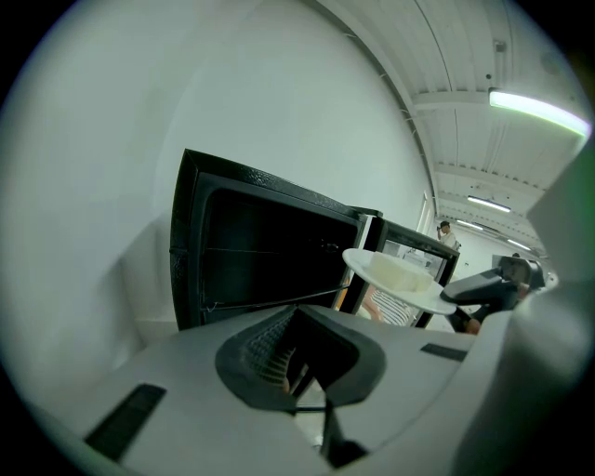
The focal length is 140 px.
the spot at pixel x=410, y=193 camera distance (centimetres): 175.3
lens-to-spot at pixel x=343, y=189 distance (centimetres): 89.1
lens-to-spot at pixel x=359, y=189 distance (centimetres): 99.2
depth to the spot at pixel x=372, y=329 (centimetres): 6.6
